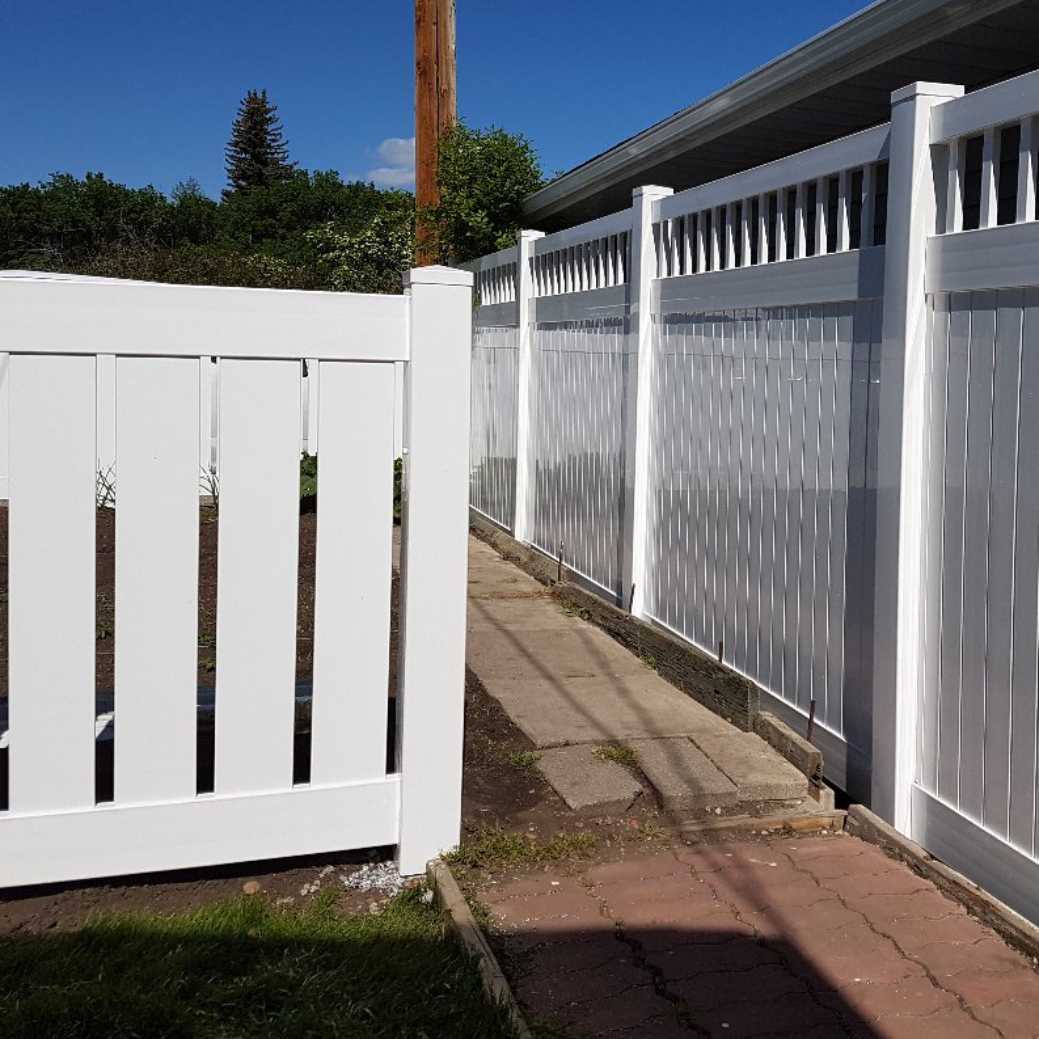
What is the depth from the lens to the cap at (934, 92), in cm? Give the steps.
Opposite edges: (890, 96), (965, 88)
True size across the view ≈ 18.9 cm
Size in the image = sqrt((965 - 890)^2 + (96 - 88)^2) = 75 px
Focal length ≈ 1260 px
Distance from the camera = focal length * true size / size in the image = 1260 * 18.9 / 75 = 317.5 cm
